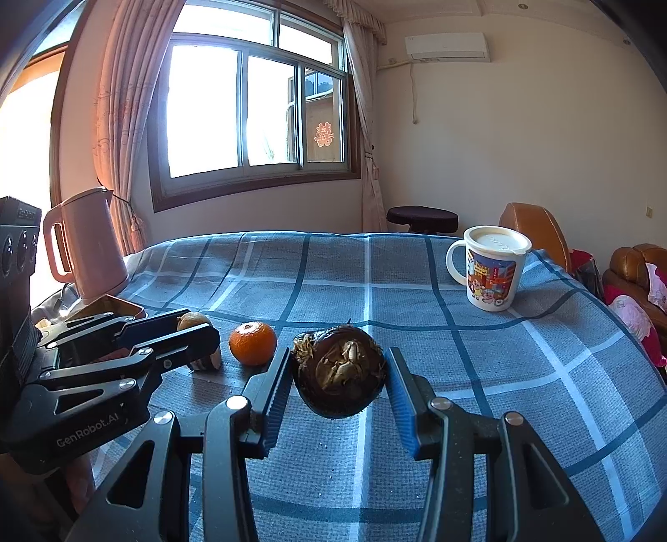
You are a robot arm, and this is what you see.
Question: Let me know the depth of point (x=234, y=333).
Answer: Roughly 23.6 centimetres.

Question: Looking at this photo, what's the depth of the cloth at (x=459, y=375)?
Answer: Roughly 21.3 centimetres.

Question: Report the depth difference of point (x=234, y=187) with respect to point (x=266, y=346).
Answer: Roughly 109.3 centimetres.

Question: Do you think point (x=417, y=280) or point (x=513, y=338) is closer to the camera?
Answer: Point (x=513, y=338).

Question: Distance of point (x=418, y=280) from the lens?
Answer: Roughly 38.1 centimetres.

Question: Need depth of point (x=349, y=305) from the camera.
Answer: Roughly 33.9 centimetres.

